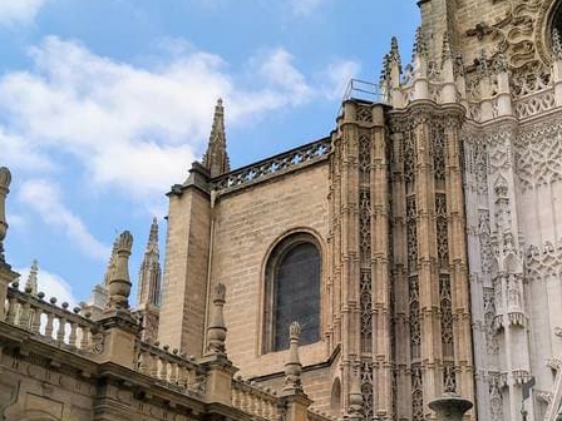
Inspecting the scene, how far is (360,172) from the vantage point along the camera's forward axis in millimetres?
21501

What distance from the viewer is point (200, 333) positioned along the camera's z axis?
2366 cm

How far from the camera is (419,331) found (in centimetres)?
1928

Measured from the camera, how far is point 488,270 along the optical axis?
792 inches

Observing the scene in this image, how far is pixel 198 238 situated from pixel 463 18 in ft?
32.9

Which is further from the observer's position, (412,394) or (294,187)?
(294,187)

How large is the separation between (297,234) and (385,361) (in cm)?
565

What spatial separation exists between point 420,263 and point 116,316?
28.0ft

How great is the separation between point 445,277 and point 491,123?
14.4ft

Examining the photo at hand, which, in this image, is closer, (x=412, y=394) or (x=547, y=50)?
(x=412, y=394)

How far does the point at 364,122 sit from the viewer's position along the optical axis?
22174 millimetres

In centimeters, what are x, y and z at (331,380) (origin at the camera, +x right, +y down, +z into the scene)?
(116, 392, 2000)

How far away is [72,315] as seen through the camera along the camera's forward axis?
13.3 meters

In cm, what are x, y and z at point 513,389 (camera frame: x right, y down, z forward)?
(499, 383, 1826)

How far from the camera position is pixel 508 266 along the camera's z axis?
19736mm

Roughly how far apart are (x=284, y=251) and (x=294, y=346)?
6.22 metres

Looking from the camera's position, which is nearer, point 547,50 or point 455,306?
point 455,306

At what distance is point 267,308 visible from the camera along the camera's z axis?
75.8ft

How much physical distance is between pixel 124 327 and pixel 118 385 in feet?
2.89

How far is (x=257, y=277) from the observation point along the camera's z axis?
23.4m

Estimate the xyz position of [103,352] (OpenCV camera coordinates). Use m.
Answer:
(-2.68, 2.17, 13.54)
